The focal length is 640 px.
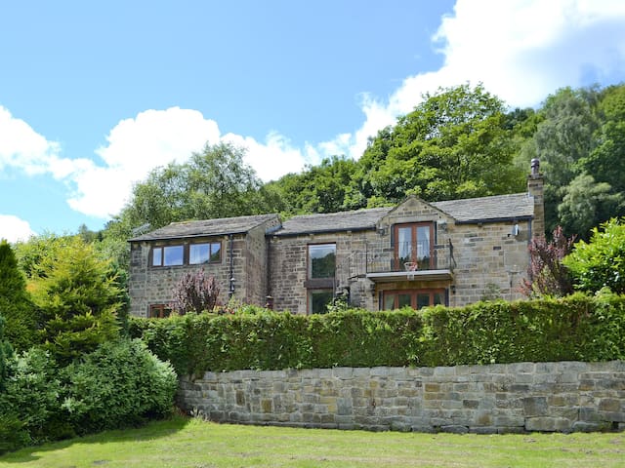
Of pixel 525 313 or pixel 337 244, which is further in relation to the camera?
pixel 337 244

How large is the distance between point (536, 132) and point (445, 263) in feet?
83.4

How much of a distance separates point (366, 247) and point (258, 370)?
10221 mm

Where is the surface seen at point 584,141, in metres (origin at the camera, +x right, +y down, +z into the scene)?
(17.49, -5.93, 41.47)

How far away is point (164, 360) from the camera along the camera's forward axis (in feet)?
53.7

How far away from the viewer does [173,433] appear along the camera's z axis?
13.8m

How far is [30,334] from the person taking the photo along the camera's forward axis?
1445 cm

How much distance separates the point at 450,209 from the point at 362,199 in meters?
16.4

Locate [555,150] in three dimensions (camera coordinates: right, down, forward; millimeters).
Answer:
(15347, -5280, 40781)

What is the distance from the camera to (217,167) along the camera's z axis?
4369cm

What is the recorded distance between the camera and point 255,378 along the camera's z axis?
610 inches

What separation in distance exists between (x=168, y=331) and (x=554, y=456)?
31.4 feet

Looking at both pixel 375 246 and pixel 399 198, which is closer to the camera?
pixel 375 246

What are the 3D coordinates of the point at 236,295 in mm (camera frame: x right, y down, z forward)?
(-2914, 2388, 24828)

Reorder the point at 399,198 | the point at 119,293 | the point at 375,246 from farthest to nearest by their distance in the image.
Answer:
the point at 399,198 → the point at 375,246 → the point at 119,293

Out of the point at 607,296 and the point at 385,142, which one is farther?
the point at 385,142

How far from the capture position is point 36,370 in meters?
13.6

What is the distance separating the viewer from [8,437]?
12.6 metres

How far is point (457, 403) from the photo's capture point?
13.6 meters

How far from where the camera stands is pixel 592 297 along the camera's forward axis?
1316cm

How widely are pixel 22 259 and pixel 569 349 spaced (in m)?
26.1

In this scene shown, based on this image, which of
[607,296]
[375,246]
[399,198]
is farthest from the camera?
[399,198]

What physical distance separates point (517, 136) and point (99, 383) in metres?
39.8
